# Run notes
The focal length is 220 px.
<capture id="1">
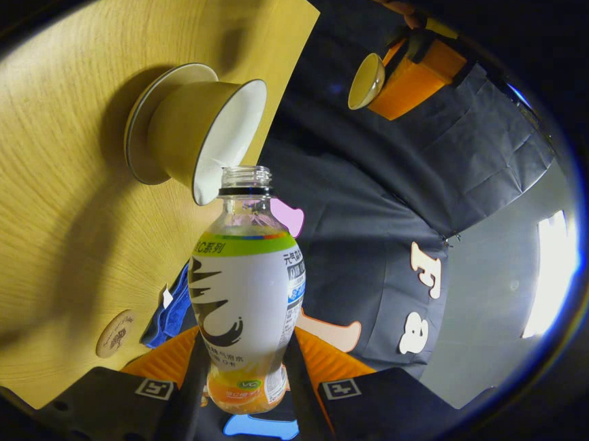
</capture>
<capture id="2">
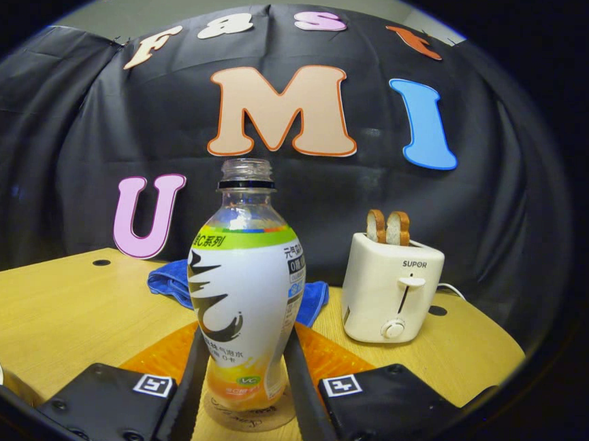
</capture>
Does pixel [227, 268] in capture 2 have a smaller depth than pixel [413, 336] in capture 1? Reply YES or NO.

YES

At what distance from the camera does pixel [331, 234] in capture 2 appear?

49.7 cm

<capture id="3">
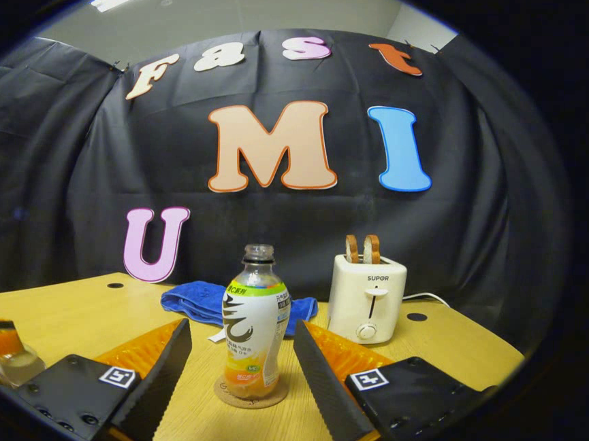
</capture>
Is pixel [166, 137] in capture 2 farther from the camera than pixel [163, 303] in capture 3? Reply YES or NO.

YES

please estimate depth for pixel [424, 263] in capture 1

92.5 cm

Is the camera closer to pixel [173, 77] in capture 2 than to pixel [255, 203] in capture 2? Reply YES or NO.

NO

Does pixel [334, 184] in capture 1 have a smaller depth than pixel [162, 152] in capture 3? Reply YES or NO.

NO

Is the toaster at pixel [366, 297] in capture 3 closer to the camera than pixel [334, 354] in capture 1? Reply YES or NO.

NO

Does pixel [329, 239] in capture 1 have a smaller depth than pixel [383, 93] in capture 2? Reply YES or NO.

NO

